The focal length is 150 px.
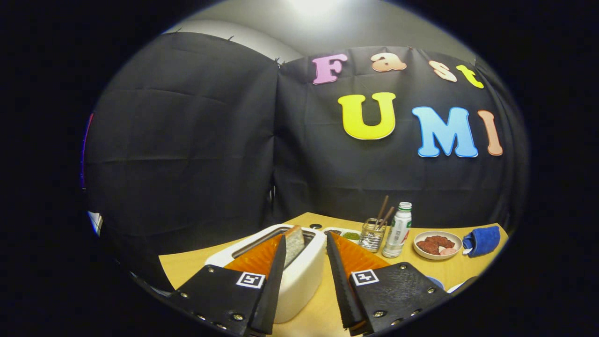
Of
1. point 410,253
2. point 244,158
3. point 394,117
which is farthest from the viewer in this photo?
point 244,158

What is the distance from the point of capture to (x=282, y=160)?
95.9cm

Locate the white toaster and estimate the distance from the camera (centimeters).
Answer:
[299, 276], 14.0 centimeters

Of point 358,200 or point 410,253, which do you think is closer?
point 410,253

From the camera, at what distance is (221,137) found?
66.7 centimetres

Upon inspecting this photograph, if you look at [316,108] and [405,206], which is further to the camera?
[316,108]

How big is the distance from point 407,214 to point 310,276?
0.309 metres

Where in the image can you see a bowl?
[437,245]

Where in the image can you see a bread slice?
[295, 243]

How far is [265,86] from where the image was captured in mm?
843

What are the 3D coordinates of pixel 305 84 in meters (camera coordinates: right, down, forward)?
(0.013, -0.696, 0.878)

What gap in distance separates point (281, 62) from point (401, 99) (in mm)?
1025

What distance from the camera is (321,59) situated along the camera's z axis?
2.637 ft

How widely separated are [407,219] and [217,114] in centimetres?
92.1

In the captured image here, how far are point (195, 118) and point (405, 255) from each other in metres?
1.056

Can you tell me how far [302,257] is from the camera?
18.3cm

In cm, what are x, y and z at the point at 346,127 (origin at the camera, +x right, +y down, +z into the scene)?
(23.0, -27.3, 75.3)

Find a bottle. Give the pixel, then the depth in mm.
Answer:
[397,229], 326 mm

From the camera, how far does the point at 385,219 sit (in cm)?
43.5

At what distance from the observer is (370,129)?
684 mm

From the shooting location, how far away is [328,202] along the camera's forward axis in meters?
0.794

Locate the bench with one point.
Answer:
[323,309]
